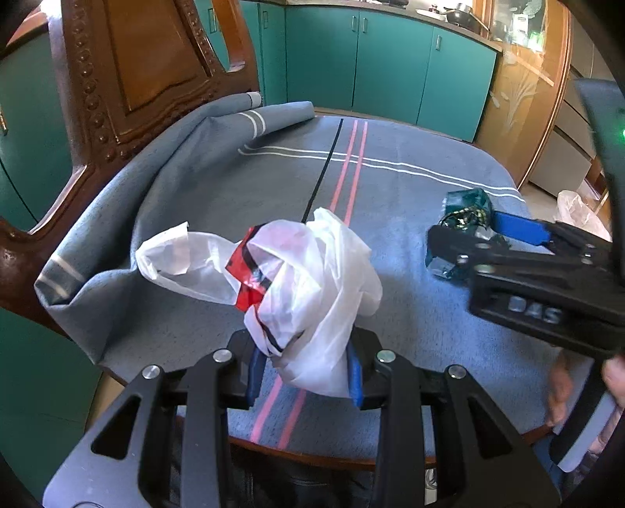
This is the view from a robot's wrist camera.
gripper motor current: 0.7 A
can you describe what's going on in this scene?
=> a black gripper is positioned around a crumpled white plastic bundle on a carved wooden chair with a blue-grey cloth over the seat. another gripper device is on the right near a dark green crinkly item, with part of a hand visible. teal cabinets line the background.
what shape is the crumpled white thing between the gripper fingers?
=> it's an irregular, roughly rounded bundle with a twisted end sticking out to the left.
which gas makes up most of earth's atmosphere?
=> nitrogen
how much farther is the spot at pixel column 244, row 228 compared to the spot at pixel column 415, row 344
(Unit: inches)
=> 2.5 inches.
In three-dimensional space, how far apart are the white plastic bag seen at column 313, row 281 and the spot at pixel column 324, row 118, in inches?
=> 12.3 inches.
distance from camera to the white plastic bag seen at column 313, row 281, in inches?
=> 3.1 inches.
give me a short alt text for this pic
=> gripper reaching for crumpled plastic on a chair
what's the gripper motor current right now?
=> the gripper motor current is 0.7 A.
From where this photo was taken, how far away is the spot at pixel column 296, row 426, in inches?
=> 3.8 inches.
